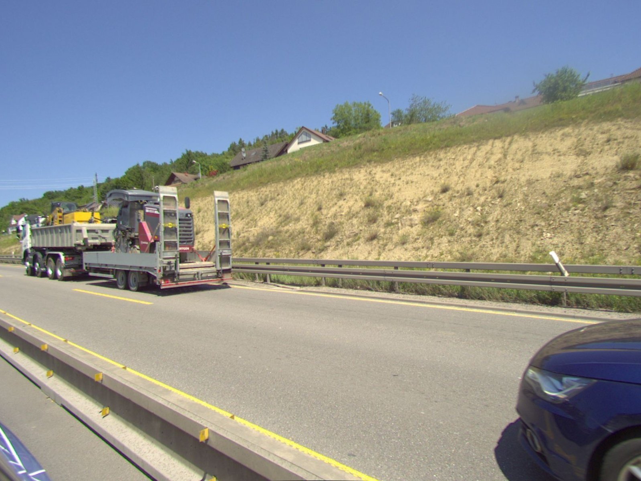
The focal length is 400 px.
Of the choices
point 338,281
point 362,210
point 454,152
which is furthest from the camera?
point 454,152

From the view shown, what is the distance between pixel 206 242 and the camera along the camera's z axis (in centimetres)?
1273

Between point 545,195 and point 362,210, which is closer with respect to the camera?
point 545,195

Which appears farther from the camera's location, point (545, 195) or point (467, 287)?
point (545, 195)

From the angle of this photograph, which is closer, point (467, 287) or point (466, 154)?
point (467, 287)

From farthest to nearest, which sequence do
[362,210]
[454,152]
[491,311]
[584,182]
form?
[454,152], [362,210], [584,182], [491,311]

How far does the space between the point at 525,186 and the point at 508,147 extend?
14.4 feet

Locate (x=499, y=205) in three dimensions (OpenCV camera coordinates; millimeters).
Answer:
(6993, -1331, 15589)

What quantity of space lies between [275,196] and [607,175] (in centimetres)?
1969

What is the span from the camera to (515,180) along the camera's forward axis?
16802 millimetres

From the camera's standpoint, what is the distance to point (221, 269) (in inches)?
482

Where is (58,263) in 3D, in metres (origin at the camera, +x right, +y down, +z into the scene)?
(-11.71, 0.99, 17.93)

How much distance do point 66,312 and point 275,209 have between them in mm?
17424

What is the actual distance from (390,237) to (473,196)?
13.0 feet

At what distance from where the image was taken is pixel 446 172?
20.0 m

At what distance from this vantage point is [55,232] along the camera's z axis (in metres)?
18.1

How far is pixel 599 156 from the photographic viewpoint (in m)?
15.7

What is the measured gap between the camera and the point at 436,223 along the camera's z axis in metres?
16.4

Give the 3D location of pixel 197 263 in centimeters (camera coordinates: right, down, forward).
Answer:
(-346, 62, 1126)

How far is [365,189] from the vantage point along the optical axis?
74.1ft

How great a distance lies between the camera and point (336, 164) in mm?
28793

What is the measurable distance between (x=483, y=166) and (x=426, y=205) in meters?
3.54

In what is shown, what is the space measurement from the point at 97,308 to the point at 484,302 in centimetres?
919
